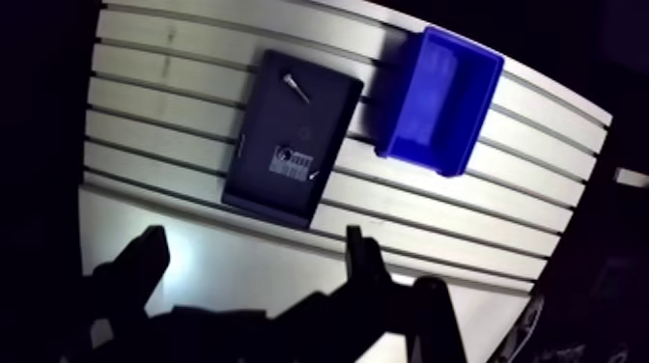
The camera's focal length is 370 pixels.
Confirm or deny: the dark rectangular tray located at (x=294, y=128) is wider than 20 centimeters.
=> nope
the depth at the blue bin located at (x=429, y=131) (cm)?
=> I'd say 47.7 centimeters.
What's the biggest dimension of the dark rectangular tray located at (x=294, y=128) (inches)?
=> Best guess, 8.1 inches.
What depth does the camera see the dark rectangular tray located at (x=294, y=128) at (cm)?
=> 47.1 centimeters or so.
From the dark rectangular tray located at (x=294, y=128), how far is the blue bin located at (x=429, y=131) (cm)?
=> That's roughly 17.9 centimeters.
